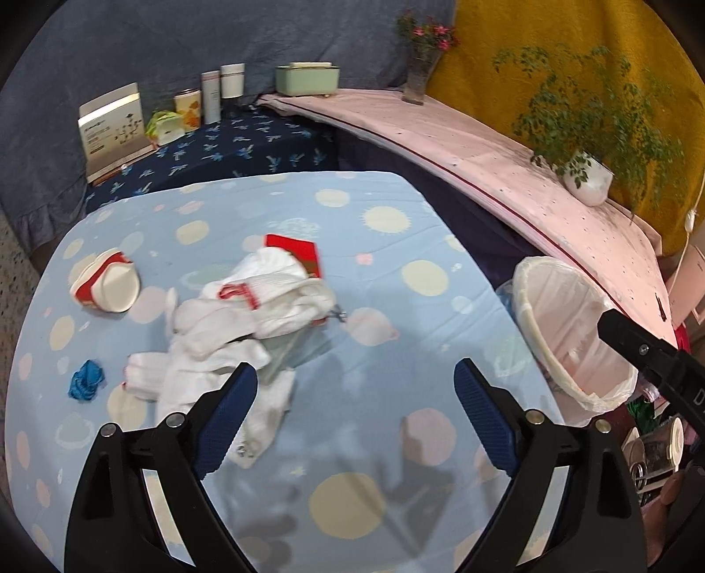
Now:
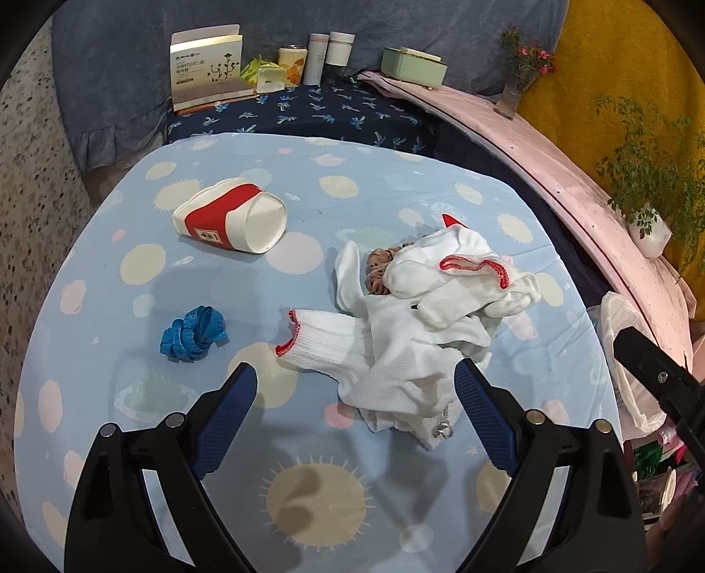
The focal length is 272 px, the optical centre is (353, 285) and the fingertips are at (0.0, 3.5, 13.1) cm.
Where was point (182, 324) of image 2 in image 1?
[78, 375]
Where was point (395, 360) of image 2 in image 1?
[169, 390]
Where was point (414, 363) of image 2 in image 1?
[187, 390]
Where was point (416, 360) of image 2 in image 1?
[189, 388]
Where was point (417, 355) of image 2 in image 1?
[190, 383]
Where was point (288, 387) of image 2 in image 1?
[140, 415]
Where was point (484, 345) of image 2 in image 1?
[254, 367]
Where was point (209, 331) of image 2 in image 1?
[91, 378]
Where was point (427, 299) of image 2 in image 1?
[191, 333]
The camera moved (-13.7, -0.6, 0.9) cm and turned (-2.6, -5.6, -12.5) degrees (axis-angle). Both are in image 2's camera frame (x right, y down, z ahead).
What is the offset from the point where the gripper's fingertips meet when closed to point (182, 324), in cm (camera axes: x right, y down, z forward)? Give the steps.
Same point in image 1: (78, 375)
Lens distortion: too large to triangulate
Depth by eye ~ 16.2 cm
Right of the camera ~ -12.0 cm
Down from the camera ~ 2.7 cm
Offset = (right, down, depth) - fingertips = (-12.0, 2.7, 16.2) - (0.0, 3.5, 13.1) = (-12.0, -0.8, 3.1) cm
Would the fingertips close on that exact spot? no
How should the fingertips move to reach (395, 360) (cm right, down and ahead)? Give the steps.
Same point in image 1: (169, 390)
Lens distortion: too large to triangulate
Depth by eye ~ 13.9 cm
Right of the camera ~ 2.2 cm
Down from the camera ~ 4.0 cm
Offset = (right, down, depth) - fingertips = (2.2, 4.0, 13.9) - (0.0, 3.5, 13.1) = (2.2, 0.5, 0.8) cm
Would the fingertips close on that exact spot? maybe
